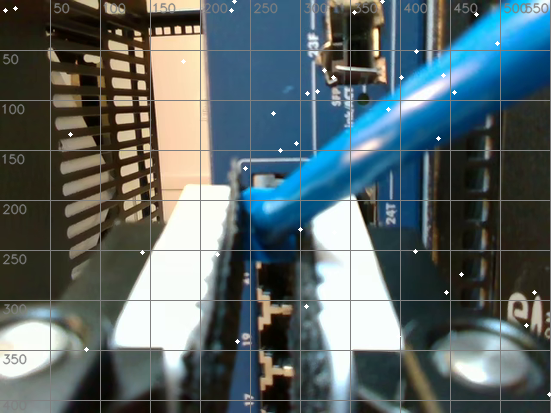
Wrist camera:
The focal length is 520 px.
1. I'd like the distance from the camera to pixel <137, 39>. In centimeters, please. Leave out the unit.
51.1
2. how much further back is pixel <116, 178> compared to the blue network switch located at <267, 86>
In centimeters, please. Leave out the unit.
32.9
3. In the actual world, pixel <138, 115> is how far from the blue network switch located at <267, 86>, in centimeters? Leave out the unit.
41.2
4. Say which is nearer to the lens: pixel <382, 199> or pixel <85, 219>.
pixel <382, 199>
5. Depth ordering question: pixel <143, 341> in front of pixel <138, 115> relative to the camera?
yep
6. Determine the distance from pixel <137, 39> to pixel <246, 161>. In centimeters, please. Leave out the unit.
44.2
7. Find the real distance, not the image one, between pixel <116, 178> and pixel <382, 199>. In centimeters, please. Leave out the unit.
36.5
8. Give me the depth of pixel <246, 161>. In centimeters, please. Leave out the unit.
11.6
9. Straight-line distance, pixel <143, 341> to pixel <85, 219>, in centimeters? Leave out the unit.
34.7
